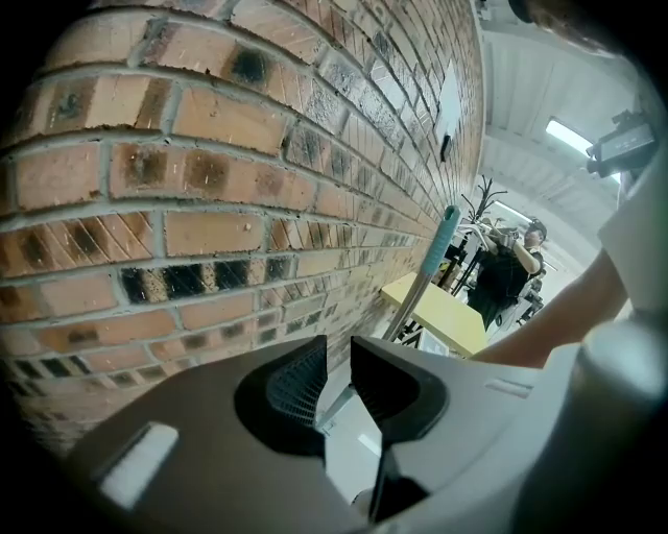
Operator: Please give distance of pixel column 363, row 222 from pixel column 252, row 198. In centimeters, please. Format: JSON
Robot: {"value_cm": 25.3}
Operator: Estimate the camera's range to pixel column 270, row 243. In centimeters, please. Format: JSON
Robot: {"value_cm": 21.4}
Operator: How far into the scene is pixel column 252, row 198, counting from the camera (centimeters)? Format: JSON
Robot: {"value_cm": 16.4}
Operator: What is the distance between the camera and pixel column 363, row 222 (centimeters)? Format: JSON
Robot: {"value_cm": 35.7}
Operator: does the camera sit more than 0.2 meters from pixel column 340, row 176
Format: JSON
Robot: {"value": true}
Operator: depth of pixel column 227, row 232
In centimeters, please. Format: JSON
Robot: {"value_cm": 16.2}
